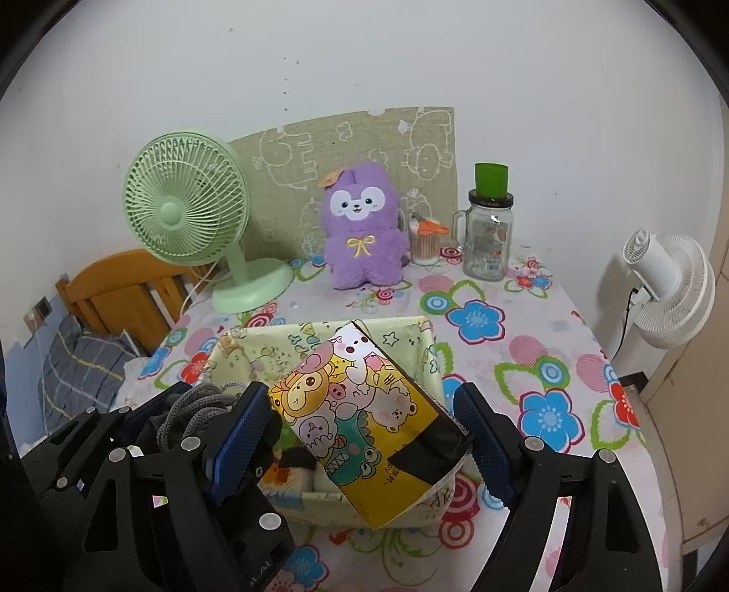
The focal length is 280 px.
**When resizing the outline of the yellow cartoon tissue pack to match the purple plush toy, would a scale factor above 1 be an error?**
no

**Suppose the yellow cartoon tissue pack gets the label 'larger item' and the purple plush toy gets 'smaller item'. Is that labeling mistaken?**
yes

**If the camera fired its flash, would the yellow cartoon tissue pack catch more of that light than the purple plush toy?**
yes

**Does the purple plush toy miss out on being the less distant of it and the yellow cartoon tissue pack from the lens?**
yes

